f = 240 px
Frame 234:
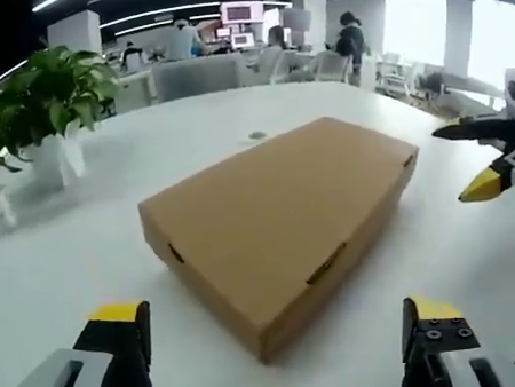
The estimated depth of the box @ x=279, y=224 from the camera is 17.2 cm.
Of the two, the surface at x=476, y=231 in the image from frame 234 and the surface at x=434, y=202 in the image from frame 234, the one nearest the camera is the surface at x=476, y=231 in the image from frame 234.
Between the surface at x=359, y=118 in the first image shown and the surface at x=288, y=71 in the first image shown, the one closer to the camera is the surface at x=359, y=118 in the first image shown.
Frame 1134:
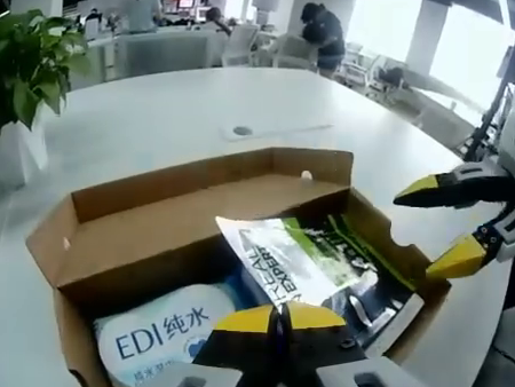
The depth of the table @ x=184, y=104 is 58.2 cm.
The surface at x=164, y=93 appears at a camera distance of 64.1 cm.
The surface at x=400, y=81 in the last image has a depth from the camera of 352.5 cm.
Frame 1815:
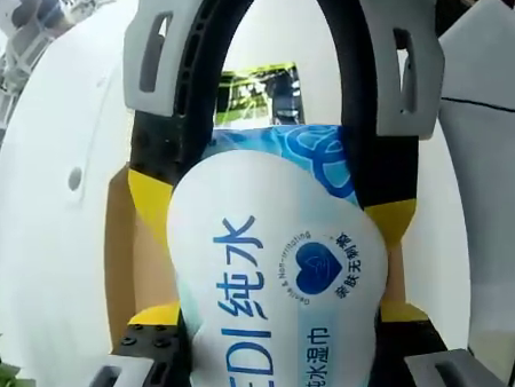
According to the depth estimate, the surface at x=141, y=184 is 8.3 cm from the camera.
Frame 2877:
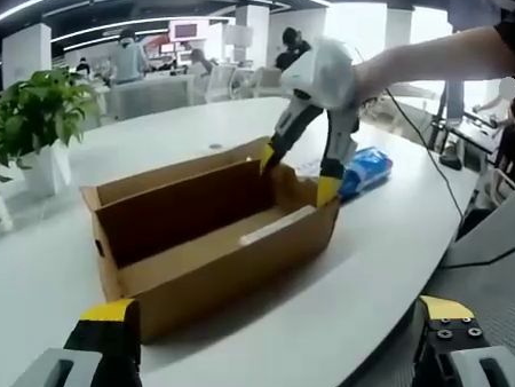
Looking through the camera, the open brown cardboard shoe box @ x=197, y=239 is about 35.9 cm away.
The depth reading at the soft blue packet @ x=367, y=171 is 47.7 cm.
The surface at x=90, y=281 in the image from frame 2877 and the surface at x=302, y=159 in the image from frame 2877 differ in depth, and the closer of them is the surface at x=90, y=281 in the image from frame 2877.
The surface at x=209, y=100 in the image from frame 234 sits 87.8 cm from the camera.
